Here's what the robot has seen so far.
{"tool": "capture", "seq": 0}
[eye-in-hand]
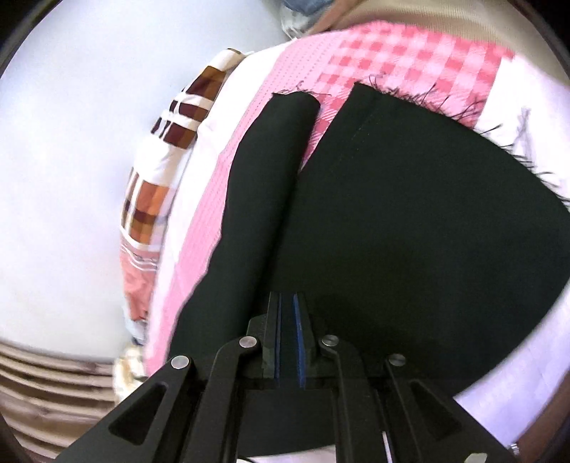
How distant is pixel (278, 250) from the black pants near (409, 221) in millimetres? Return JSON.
{"answer_mm": 103}

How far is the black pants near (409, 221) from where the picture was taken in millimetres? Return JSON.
{"answer_mm": 107}

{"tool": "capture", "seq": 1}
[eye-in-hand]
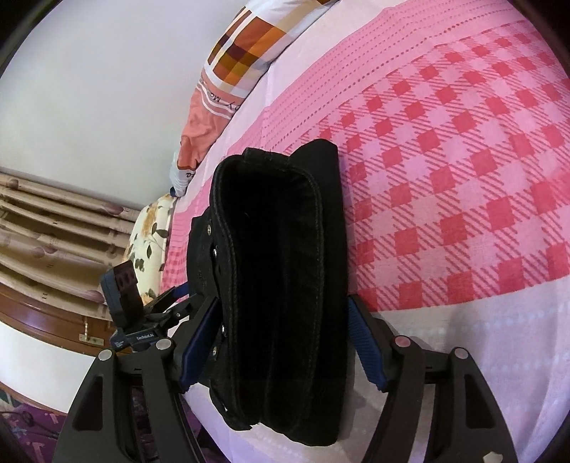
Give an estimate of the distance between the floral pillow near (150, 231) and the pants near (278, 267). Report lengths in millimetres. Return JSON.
{"answer_mm": 902}

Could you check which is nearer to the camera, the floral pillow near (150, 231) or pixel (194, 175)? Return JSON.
{"answer": "pixel (194, 175)"}

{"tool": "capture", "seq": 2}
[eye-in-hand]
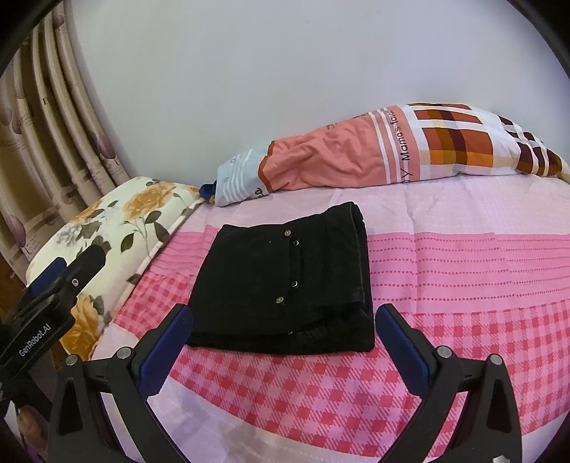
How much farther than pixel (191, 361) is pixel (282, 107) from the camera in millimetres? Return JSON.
{"answer_mm": 280}

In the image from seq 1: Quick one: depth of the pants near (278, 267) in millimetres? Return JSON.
{"answer_mm": 125}

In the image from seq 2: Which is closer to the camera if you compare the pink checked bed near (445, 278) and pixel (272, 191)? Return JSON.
{"answer": "pink checked bed near (445, 278)"}

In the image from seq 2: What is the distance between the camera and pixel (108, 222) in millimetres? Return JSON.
{"answer_mm": 495}

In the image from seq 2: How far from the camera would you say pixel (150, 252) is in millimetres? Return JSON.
{"answer_mm": 499}

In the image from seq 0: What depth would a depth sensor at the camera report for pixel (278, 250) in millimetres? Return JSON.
{"answer_mm": 176}

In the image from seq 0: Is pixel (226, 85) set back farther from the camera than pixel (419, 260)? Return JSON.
{"answer": true}

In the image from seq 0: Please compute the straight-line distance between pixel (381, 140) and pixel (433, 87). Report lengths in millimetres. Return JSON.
{"answer_mm": 65}

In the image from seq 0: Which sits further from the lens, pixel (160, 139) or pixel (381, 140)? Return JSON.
{"answer": "pixel (160, 139)"}

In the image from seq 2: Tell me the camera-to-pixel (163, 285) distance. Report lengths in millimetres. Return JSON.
{"answer_mm": 407}

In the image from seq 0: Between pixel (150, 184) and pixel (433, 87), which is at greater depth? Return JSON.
{"answer": "pixel (150, 184)"}

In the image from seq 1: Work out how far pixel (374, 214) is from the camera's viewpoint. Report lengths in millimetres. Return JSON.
{"answer_mm": 118}

